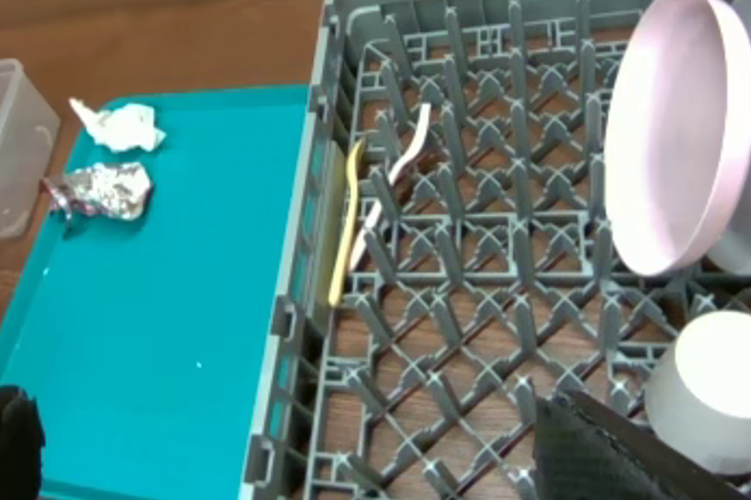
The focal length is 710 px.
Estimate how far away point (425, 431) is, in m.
0.491
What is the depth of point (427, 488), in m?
0.478
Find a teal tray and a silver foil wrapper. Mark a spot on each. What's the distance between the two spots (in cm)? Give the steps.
Teal tray: at (130, 336), depth ≈ 63.4 cm
Silver foil wrapper: at (102, 191), depth ≈ 70.6 cm
Difference across the image ≈ 13.6 cm
Depth difference = 70.6 − 63.4 = 7.2 cm
Straight-line distance = √(difference across the image² + depth difference²) = √(13.6² + 7.2²) = 15.4 cm
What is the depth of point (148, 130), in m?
0.740
